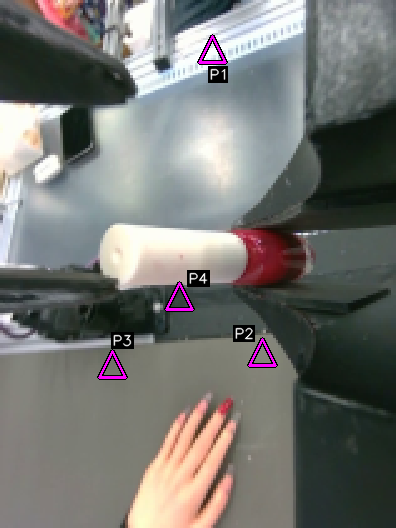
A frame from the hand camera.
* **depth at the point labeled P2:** 15.0 inches
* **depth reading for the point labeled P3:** 18.0 inches
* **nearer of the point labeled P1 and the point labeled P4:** The point labeled P4
